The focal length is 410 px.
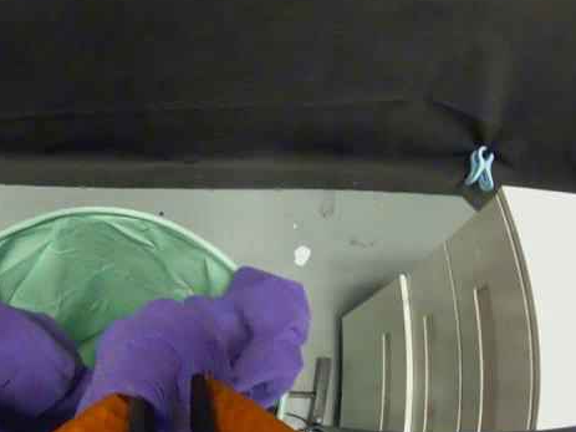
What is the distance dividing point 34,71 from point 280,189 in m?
0.726

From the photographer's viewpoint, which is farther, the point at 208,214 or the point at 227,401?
the point at 208,214

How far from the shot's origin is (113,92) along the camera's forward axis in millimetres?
684

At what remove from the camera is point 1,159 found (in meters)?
0.804

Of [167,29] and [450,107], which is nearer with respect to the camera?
[167,29]

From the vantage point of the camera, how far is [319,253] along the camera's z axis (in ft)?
3.440

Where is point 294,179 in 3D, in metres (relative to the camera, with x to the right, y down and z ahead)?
(0.019, -0.109, 1.085)

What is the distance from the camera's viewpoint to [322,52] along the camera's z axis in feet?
2.283

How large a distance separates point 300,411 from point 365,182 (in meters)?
0.708

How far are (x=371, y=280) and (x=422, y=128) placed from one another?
45.3 centimetres

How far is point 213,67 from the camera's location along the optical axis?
26.94 inches

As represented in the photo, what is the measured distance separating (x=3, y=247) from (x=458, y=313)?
0.557 m

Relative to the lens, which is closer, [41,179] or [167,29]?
[167,29]

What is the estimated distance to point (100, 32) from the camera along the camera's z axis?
1.788 feet

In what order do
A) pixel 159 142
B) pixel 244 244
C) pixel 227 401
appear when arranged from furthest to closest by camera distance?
1. pixel 244 244
2. pixel 159 142
3. pixel 227 401

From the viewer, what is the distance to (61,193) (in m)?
0.956

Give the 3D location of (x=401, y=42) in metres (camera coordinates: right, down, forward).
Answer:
(0.245, -0.365, 0.689)

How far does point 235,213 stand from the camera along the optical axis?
3.446 feet

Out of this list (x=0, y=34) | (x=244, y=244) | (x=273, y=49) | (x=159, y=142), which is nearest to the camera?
(x=0, y=34)

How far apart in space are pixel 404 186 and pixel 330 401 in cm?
72.2

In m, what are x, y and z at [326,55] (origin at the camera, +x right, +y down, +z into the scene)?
(0.092, -0.336, 0.701)

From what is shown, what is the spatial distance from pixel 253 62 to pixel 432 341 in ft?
1.964

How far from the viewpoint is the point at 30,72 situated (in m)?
0.577
